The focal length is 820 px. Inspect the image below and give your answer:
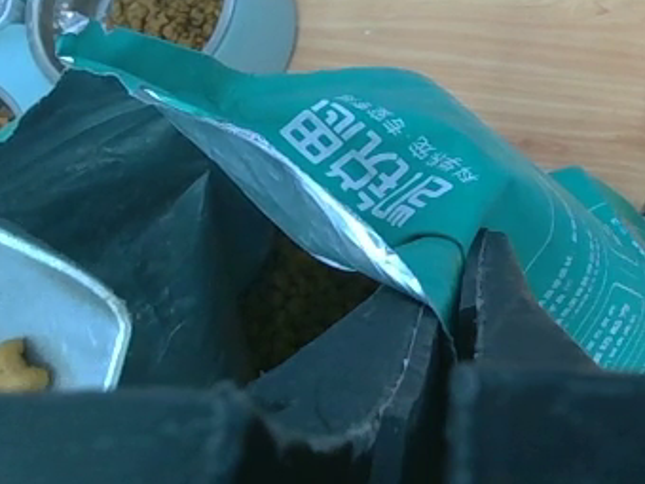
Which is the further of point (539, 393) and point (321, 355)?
point (321, 355)

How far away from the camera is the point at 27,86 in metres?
0.518

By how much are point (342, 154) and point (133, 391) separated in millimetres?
96

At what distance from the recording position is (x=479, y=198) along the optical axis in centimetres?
13.5

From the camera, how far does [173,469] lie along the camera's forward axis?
0.121ft

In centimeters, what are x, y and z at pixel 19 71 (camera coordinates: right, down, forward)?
(-17.8, -10.4, 52.3)

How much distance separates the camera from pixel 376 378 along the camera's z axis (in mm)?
83

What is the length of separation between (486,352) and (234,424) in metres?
0.052

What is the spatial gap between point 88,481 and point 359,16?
0.508 meters

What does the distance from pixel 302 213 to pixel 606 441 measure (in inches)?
3.84

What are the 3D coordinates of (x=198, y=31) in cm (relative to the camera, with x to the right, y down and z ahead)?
(-7.6, -13.3, 52.4)

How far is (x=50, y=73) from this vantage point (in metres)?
0.512

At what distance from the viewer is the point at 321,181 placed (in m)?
0.127

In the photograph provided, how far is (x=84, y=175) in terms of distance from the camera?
6.28 inches

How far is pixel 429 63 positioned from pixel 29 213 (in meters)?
0.375

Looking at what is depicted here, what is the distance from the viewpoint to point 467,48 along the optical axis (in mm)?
494

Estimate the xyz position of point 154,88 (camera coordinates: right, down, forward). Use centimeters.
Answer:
(-2.6, -2.5, 13.6)

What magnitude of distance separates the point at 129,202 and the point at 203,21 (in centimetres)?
38.7

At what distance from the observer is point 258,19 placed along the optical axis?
498mm

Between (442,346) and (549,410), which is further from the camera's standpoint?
(442,346)

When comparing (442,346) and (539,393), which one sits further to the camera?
(442,346)
